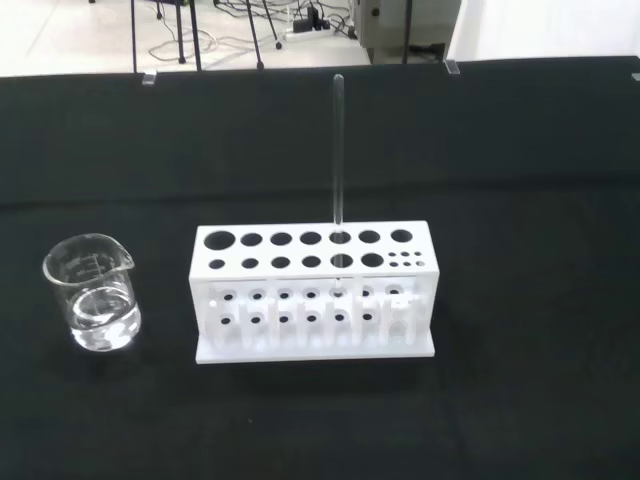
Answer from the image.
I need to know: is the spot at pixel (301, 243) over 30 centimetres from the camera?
Yes
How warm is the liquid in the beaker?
I can't tell its temperature from a photo.
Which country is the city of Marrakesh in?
Morocco
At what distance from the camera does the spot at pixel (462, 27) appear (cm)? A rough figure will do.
Approximately 182 centimetres
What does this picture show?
It shows a glass beaker of clear liquid beside a white test tube rack on a black-covered table.
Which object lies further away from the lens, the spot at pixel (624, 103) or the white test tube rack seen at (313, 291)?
The spot at pixel (624, 103)
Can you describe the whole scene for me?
A white rack with round holes stands on a black cloth, with a thin clear glass rod or tube upright in it. To its left is a clear glass beaker holding some clear liquid. Behind the table, cables and thin dark legs can be seen on a light floor.
